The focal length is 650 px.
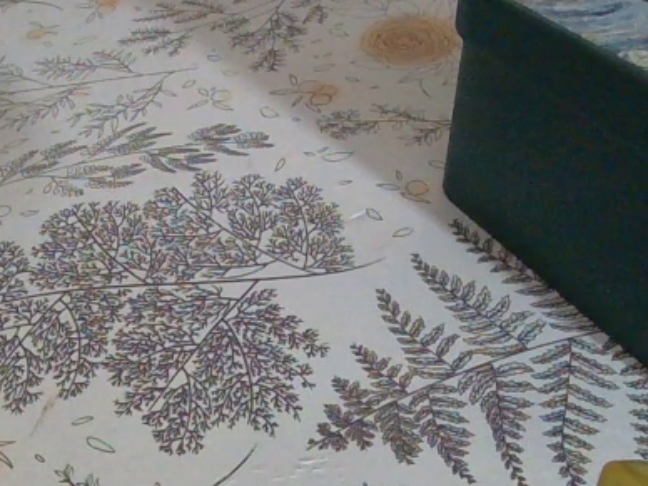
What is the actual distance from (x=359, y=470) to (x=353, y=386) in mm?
24

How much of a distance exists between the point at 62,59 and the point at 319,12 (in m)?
0.123

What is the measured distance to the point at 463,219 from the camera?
21.8 cm

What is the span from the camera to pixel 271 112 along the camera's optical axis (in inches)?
10.28

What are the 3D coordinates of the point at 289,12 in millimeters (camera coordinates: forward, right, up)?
(313, -17, 110)

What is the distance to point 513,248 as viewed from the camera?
20.6 cm

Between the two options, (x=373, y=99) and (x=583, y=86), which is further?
(x=373, y=99)

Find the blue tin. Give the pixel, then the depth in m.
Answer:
[617, 179], 0.159 m

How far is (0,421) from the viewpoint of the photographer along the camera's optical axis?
0.172 metres

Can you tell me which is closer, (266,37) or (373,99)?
(373,99)

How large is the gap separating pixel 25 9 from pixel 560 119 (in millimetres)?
288

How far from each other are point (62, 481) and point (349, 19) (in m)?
0.234

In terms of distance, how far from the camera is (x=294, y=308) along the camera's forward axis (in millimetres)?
196

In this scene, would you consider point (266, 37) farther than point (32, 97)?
Yes

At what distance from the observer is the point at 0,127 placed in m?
0.262

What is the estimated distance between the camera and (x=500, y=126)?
185 mm

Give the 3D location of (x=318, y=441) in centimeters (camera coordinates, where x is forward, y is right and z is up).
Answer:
(16.7, -0.2, -5.1)

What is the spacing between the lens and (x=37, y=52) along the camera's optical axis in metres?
0.301
